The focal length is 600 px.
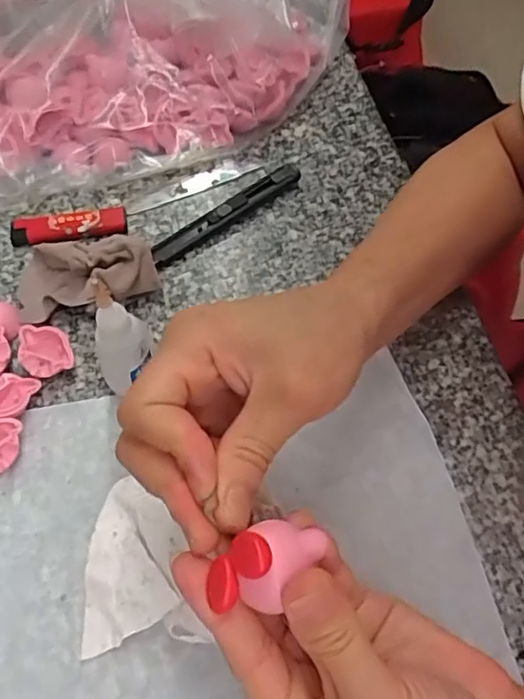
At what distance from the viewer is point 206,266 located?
1.285ft

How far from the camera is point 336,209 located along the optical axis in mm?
415

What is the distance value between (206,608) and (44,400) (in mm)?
187

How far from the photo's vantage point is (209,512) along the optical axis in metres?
0.206

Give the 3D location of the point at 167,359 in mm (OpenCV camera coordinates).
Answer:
(-34, 3, 215)

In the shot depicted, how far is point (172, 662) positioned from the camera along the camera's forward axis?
0.278m

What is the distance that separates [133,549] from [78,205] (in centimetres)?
24.4

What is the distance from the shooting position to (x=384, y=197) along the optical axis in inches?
16.58

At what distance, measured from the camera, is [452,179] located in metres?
0.340

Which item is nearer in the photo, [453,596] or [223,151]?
[453,596]

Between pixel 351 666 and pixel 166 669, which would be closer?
pixel 351 666

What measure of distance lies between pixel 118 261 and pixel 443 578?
9.88 inches

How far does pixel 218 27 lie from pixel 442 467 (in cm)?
34.2

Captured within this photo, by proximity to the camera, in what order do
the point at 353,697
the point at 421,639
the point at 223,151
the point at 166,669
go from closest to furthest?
the point at 353,697 → the point at 421,639 → the point at 166,669 → the point at 223,151

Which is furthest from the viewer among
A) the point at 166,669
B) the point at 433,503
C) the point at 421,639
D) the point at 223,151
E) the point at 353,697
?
the point at 223,151

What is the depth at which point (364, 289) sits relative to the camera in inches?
10.16

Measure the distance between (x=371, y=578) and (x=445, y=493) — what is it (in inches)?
2.39

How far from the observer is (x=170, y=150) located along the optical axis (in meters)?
0.435

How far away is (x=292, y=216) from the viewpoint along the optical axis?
0.413m

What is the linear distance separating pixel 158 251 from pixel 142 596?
0.208 m

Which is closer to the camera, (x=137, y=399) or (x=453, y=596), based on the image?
(x=137, y=399)

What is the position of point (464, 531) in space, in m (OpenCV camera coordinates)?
(0.102, 0.092, 0.307)

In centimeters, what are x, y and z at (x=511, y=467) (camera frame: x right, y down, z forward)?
(13.3, 6.3, 32.3)
